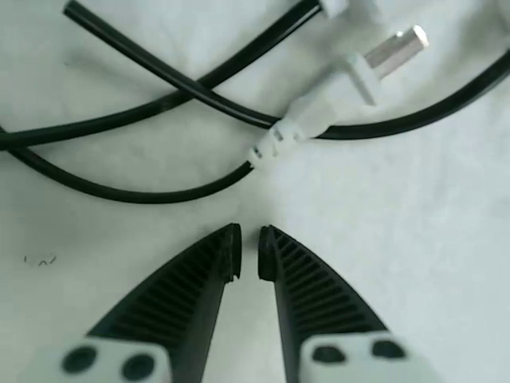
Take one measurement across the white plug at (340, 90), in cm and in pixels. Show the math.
True size ≈ 4.4 cm
Opposite edges: (267, 132), (427, 42)
Size in the image = sqrt((427 - 267)^2 + (132 - 42)^2) = 184 px
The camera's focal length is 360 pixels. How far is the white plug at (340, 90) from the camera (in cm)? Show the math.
Depth = focal length * true size / size in the image = 360 * 4.4 / 184 = 8.6 cm
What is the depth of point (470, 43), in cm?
10.4
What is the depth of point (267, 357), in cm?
13.6
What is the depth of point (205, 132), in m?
0.110
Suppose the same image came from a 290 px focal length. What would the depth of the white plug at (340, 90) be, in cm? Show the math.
Depth = focal length * true size / size in the image = 290 * 4.4 / 184 = 6.9 cm
